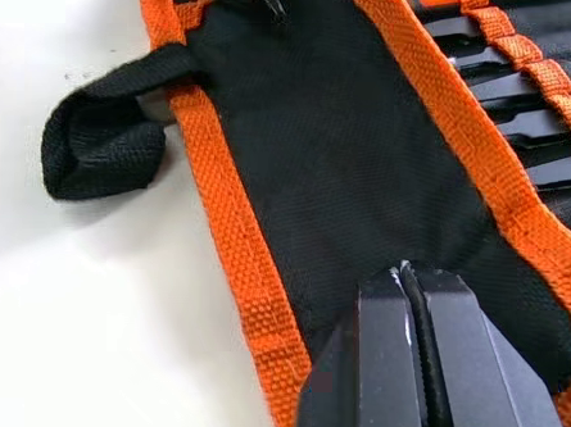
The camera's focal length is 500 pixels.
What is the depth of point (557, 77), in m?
0.13
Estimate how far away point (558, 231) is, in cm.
9.7
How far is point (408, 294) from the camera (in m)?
0.08
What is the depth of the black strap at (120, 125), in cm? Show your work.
Actual size ≈ 2.8 cm
Edge pixels: (98, 79), (149, 182)
Size in the image = √((149 - 98)² + (182 - 79)²) = 115 px
Depth = focal length × actual size / size in the image = 500 × 2.8 / 115 = 12.2 cm
